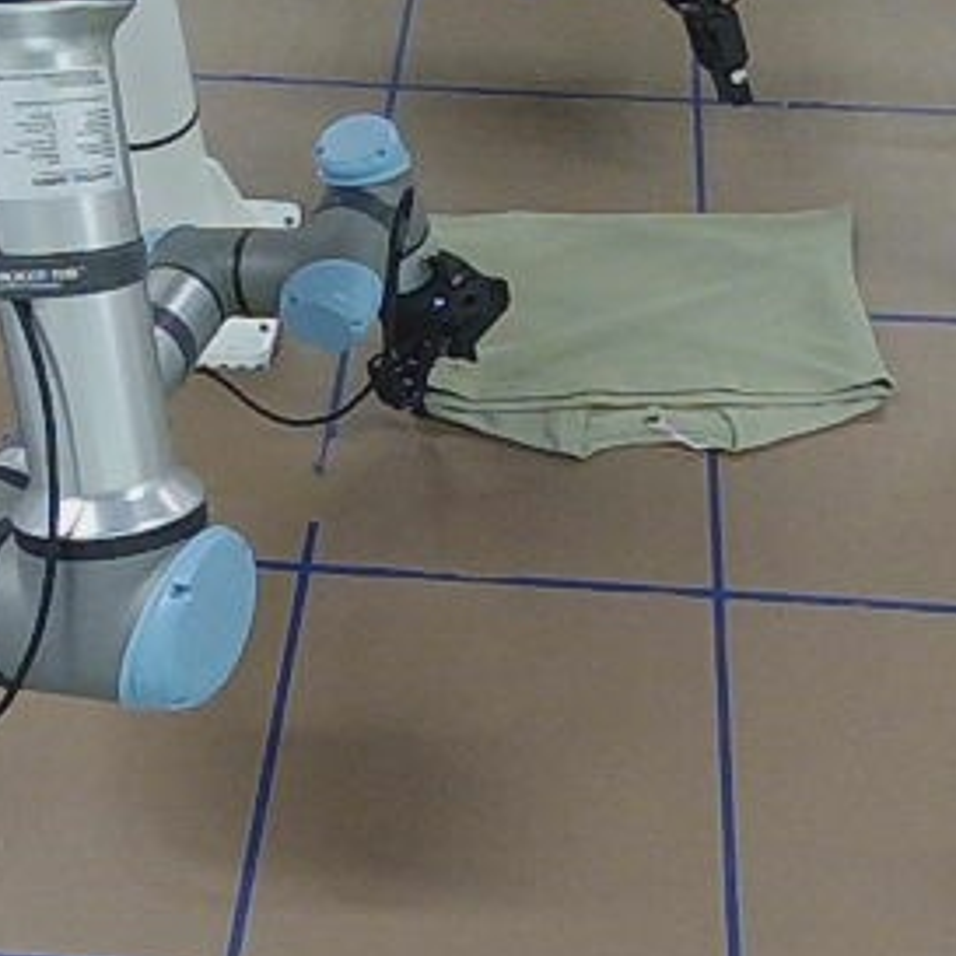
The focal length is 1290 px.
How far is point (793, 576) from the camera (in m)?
1.247
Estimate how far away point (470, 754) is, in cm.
113.4
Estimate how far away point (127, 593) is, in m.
0.755
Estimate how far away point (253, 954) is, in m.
1.030
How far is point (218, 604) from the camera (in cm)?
79.0
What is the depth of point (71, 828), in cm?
109.4
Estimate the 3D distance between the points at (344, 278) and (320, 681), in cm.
36.3
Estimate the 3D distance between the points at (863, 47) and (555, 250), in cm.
63.4
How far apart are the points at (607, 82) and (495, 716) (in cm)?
98.7
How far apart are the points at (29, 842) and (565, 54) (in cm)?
127.2
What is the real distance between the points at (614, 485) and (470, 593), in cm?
19.8
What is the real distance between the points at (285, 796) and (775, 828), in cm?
41.8
